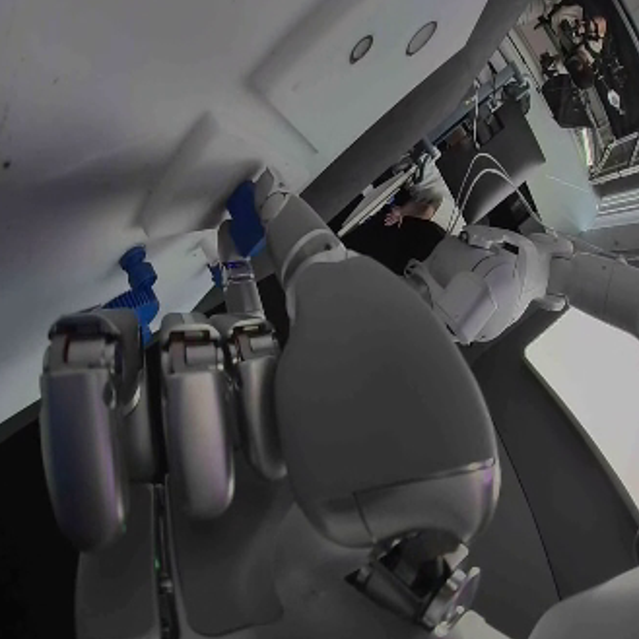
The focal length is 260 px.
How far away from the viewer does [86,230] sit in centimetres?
6.7

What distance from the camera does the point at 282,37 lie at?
0.215 feet

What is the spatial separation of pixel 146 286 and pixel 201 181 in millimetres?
51

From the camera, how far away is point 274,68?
0.072 m

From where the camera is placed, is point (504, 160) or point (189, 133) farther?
point (504, 160)

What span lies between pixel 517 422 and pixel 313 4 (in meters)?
2.274

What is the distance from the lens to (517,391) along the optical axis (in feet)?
5.873

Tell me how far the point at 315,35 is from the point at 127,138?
0.067 meters

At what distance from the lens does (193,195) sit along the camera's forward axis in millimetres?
95

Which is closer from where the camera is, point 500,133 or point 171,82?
point 171,82

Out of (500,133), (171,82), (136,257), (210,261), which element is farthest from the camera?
(500,133)

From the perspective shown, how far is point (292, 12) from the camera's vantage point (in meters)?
0.058

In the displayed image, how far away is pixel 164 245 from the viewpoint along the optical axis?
0.410 ft

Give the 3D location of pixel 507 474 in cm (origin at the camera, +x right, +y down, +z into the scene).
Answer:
(127.3, 86.1, 142.0)

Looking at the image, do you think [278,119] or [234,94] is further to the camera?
[278,119]

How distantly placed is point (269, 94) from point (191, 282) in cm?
17.8

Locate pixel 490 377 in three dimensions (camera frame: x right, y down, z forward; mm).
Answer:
(1579, 457, 2135)

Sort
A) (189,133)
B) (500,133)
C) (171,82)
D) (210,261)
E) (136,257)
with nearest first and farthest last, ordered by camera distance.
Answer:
(171,82) → (189,133) → (136,257) → (210,261) → (500,133)

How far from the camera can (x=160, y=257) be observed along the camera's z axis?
13.2cm

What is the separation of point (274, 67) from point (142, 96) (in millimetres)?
46

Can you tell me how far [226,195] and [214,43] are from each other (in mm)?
70

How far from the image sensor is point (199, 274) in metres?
0.218

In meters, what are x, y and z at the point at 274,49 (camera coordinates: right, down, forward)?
(-0.014, -0.073, 0.068)
